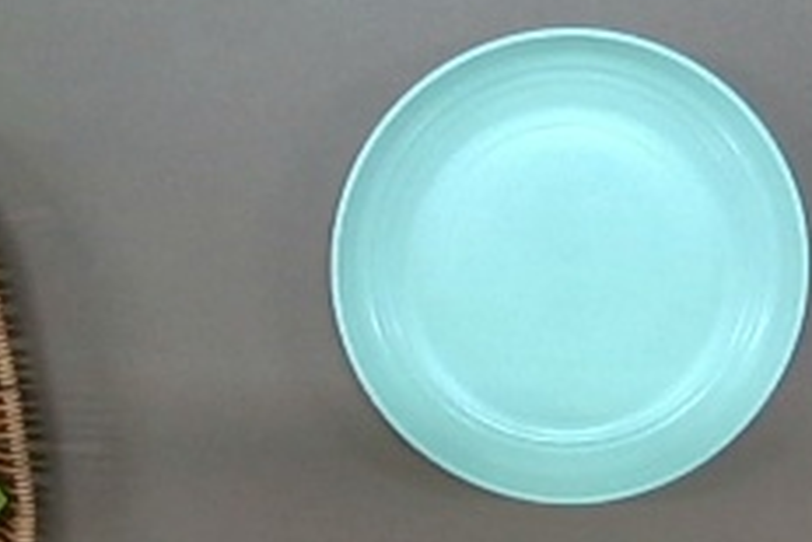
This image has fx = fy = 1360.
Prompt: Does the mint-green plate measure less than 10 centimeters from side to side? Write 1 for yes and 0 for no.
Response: 0

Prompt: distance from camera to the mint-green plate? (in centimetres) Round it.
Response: 58 centimeters

